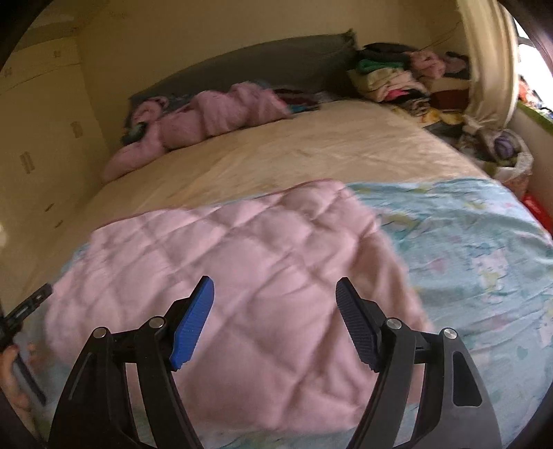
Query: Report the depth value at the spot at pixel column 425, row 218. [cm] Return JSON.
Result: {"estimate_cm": 27.1}
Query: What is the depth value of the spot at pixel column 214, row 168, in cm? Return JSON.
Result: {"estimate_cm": 65.4}
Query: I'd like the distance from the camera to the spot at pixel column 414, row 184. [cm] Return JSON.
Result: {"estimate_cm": 35.0}
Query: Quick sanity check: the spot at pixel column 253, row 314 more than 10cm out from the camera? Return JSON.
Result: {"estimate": true}
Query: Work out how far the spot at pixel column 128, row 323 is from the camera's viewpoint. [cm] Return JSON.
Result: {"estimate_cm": 15.1}
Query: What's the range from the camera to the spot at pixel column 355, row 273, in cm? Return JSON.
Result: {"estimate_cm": 16.1}
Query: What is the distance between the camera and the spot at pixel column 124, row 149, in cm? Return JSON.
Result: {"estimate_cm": 110.5}
